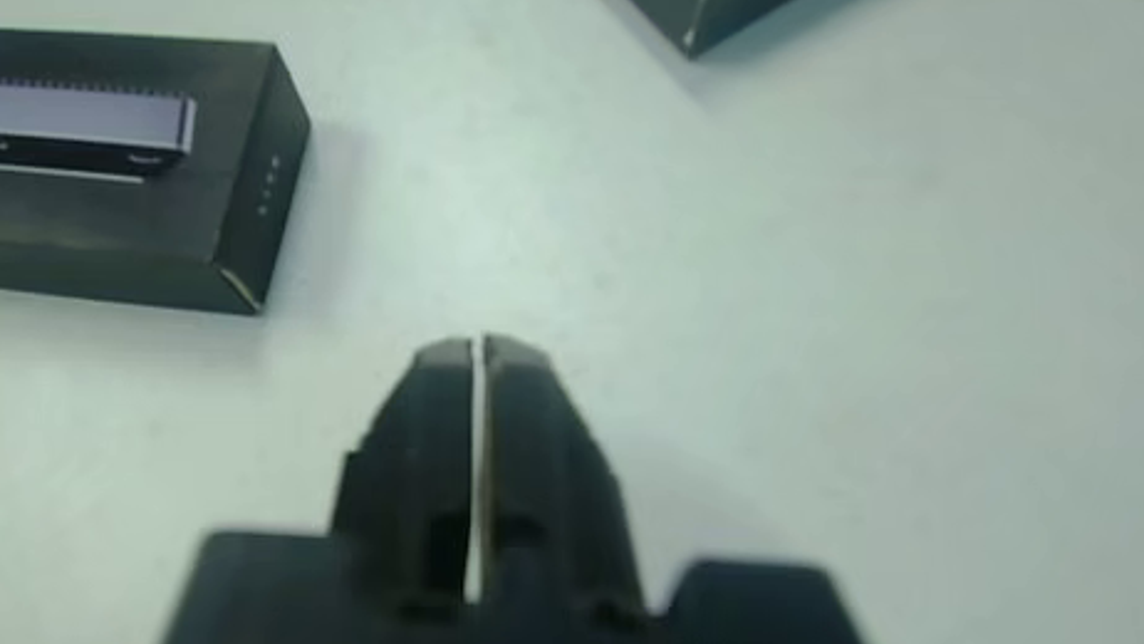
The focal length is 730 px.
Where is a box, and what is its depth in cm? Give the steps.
Pixel: (45, 162)
Edge pixels: (19, 287), (47, 34)
Size in pixels = √((47 - 19)² + (287 - 34)²) = 255 px
True size ≈ 5.7 cm
Distance from the camera = focal length × true size / size in pixels = 730 × 5.7 / 255 = 16.3 cm
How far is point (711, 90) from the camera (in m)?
0.171
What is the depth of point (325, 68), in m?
0.184
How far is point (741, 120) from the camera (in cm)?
16.8
